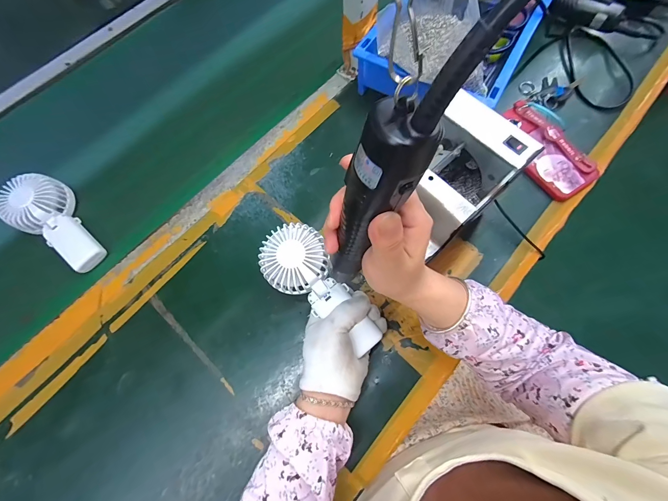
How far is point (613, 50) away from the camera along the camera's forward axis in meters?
0.505

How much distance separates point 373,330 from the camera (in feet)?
1.141

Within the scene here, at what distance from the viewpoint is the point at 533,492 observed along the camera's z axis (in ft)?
0.669

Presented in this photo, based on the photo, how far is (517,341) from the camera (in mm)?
308

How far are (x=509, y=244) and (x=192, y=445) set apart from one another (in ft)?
1.601

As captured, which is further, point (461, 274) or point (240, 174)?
point (240, 174)

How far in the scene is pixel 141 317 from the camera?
407mm

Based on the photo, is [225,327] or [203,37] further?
[203,37]

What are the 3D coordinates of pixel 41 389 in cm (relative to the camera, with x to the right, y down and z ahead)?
(-37.6, 17.8, 38.0)

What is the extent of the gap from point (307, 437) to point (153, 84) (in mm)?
652

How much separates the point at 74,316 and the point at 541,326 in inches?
23.13

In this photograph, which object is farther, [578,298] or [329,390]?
[578,298]

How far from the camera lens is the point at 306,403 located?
0.300m

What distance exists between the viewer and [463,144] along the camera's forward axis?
1.057 ft

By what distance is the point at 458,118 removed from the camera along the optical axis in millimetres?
310

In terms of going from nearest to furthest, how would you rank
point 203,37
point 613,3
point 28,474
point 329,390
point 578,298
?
point 329,390
point 28,474
point 613,3
point 203,37
point 578,298

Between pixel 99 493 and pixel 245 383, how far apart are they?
193 mm

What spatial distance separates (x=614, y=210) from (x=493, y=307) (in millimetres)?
1628

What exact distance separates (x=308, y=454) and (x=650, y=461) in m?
0.253

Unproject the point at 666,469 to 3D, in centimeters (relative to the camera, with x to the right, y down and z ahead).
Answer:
(20.0, 13.2, 17.9)

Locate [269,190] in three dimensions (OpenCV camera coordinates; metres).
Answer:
(-0.101, -0.093, 0.461)

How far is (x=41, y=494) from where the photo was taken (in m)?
0.337

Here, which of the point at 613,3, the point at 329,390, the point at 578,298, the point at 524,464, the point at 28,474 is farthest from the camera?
the point at 578,298
